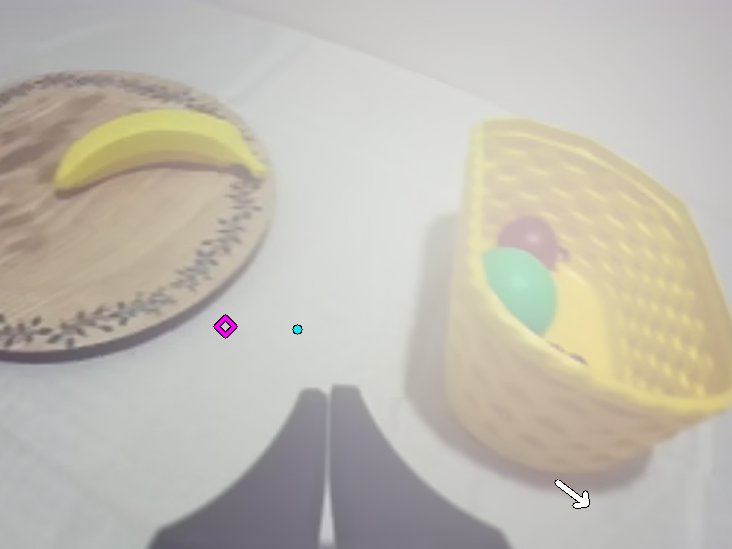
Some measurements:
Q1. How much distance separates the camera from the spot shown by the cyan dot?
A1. Roughly 33.1 centimeters

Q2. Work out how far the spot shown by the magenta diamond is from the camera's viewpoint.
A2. Roughly 31.8 centimeters

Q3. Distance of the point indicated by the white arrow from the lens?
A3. Roughly 29.6 centimeters

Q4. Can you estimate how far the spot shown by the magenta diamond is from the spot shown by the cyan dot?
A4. Roughly 4.2 centimeters

